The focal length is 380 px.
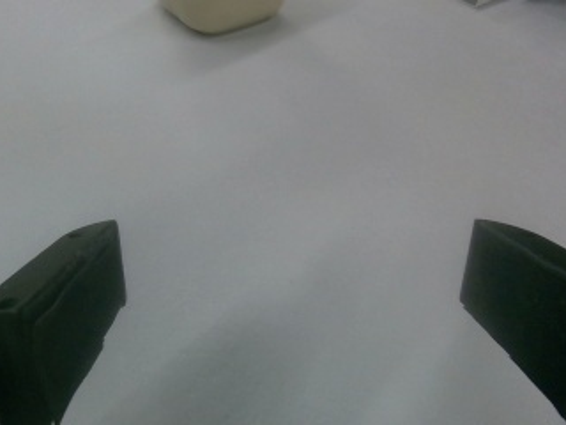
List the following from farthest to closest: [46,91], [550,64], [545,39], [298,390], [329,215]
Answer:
[545,39] → [550,64] → [46,91] → [329,215] → [298,390]

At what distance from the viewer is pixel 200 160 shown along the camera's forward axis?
0.614 feet

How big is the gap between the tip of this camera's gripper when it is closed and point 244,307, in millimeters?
45

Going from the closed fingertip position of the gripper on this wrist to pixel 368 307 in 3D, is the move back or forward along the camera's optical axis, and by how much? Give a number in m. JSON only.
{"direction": "forward", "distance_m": 0.036}

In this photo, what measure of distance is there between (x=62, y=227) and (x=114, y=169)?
0.123 ft

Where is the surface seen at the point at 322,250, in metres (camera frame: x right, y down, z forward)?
(0.016, 0.016, 0.163)

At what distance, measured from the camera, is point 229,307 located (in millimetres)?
142

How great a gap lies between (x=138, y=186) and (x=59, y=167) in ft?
0.136

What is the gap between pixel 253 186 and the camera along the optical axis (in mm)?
180

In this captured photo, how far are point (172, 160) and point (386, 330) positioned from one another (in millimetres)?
122

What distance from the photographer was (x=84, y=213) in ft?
0.526

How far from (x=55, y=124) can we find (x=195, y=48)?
4.13 inches

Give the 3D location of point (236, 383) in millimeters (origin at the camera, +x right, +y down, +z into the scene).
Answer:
(-16, 57, 126)

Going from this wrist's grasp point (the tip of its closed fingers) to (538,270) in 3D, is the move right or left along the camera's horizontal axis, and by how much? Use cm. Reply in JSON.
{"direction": "right", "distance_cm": 4.6}

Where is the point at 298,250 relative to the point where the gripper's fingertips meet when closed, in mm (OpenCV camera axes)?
(4, 9, 48)

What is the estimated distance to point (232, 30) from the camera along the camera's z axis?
26.6 cm

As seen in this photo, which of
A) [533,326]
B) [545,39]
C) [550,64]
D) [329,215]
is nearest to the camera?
[533,326]

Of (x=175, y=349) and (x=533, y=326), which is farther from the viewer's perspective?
(x=175, y=349)

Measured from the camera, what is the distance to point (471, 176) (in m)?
0.200

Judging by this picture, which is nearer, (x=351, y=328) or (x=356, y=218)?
(x=351, y=328)

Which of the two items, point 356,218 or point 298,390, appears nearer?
point 298,390

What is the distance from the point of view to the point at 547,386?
2.91 inches

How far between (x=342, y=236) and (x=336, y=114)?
0.278 ft

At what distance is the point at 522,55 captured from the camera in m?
0.282

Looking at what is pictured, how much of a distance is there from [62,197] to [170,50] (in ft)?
0.432

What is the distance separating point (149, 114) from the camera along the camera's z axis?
0.674ft

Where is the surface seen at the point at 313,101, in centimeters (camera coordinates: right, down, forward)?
(1.8, -6.5, 22.6)
